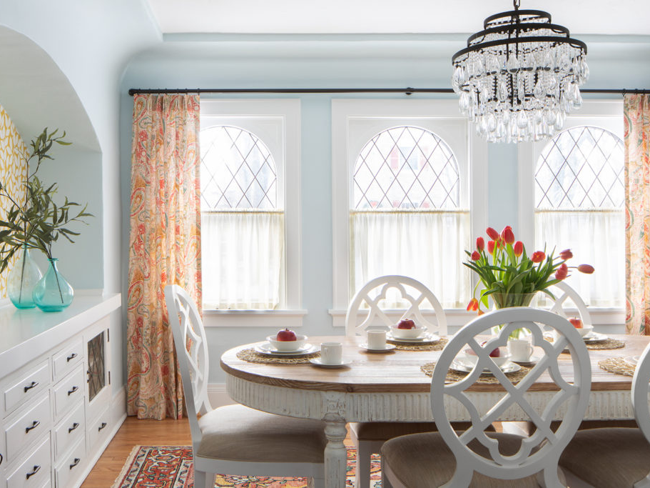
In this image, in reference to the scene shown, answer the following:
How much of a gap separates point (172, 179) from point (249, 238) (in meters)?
0.65

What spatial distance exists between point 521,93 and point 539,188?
2.08 metres

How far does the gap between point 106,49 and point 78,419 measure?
2.06 metres

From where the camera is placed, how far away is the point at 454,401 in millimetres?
1837

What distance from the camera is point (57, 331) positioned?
2236 mm

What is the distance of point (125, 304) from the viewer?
12.6 ft

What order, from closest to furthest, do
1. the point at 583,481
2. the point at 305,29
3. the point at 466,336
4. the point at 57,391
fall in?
the point at 466,336 < the point at 583,481 < the point at 57,391 < the point at 305,29

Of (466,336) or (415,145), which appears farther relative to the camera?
(415,145)

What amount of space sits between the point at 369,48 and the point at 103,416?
9.16 feet

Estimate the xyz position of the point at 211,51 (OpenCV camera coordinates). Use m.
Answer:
(-0.75, -1.28, 3.79)

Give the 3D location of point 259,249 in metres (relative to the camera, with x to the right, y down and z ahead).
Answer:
(-0.45, 0.04, 3.96)

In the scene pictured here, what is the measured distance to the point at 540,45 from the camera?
212 centimetres

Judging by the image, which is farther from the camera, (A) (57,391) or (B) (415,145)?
(B) (415,145)

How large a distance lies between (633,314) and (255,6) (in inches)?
124

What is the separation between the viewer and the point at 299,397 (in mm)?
1868

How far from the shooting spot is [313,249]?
396 centimetres

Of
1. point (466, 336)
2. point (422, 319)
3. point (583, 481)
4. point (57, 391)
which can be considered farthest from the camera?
point (422, 319)

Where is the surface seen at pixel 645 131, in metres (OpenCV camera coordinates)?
(2.16, -0.76, 3.94)

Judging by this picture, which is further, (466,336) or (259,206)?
(259,206)

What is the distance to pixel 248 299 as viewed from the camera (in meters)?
3.96

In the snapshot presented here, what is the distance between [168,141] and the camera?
3.79m

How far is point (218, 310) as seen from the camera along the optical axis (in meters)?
3.93

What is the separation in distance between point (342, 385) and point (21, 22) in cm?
188
